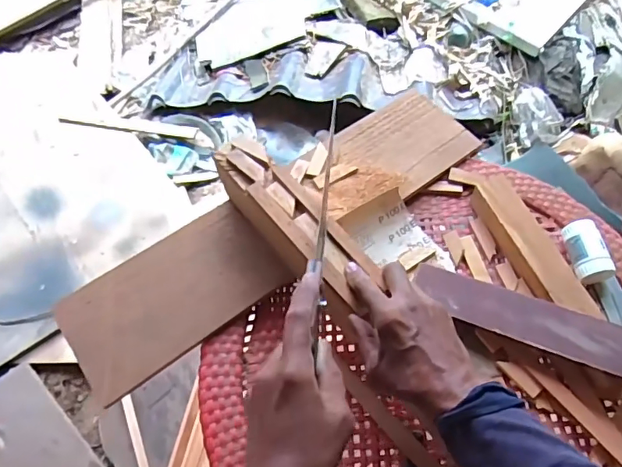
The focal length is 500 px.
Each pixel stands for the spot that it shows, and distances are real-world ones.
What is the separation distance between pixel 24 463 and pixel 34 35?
172.0cm

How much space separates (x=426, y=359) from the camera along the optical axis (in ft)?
1.42

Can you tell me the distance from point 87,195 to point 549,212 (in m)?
1.26

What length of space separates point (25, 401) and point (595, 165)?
5.280 feet

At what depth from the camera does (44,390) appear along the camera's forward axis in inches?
48.48

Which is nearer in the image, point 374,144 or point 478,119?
point 374,144

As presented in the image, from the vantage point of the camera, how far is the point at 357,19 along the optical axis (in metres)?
1.63

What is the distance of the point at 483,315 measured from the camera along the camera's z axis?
59.6cm

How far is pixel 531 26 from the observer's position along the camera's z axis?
150.3 centimetres

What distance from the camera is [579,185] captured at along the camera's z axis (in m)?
1.43

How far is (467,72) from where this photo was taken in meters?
1.48

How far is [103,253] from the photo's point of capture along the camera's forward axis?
4.549ft

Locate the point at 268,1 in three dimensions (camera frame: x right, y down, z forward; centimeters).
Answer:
(-14.6, -81.5, 177.5)

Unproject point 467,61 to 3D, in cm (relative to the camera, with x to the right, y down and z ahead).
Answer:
(48.6, -53.5, 152.9)

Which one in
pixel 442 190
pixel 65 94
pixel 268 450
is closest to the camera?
pixel 268 450

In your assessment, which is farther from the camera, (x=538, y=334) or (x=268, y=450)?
(x=538, y=334)

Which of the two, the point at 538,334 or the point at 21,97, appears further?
the point at 21,97

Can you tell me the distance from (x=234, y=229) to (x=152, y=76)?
50.00 inches

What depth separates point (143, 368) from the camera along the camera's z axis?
0.62 metres

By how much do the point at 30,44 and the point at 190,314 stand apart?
196.3 centimetres

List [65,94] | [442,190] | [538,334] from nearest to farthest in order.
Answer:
[538,334]
[442,190]
[65,94]

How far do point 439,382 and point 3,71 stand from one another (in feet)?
7.11

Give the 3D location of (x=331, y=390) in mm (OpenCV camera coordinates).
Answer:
(16, 124, 394)
